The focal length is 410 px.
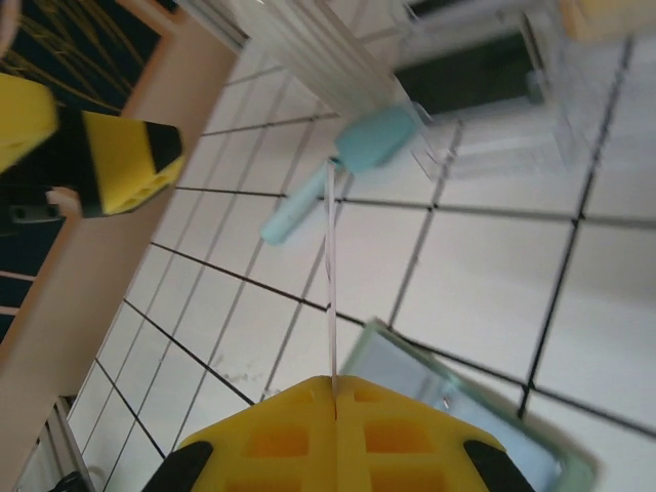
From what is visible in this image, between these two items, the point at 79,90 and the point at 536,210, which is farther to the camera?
the point at 79,90

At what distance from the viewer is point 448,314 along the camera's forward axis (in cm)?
26.3

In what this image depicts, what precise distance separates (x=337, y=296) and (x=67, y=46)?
60.6cm

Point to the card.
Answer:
[330, 278]

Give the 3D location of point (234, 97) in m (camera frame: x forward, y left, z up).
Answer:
(0.659, 0.153, 0.249)

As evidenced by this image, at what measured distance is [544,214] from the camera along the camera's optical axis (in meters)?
0.246

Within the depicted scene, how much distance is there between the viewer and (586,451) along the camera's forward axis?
0.622ft

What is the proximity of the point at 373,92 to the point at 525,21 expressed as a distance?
16.8 centimetres

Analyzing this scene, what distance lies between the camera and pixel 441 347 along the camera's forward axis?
25.8 centimetres

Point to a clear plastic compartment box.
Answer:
[492, 92]

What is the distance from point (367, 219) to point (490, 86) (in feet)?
0.461

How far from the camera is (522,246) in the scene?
248mm

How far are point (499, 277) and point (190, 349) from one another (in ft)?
1.142

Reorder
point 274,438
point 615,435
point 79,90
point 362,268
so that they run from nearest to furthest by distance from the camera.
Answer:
point 274,438 < point 615,435 < point 362,268 < point 79,90

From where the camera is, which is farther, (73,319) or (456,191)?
(73,319)

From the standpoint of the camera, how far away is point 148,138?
0.735ft

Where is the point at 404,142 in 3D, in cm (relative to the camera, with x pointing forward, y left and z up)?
(34.3, -6.5, 9.1)

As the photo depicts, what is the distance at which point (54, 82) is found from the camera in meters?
0.610

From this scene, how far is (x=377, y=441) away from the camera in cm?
7.0
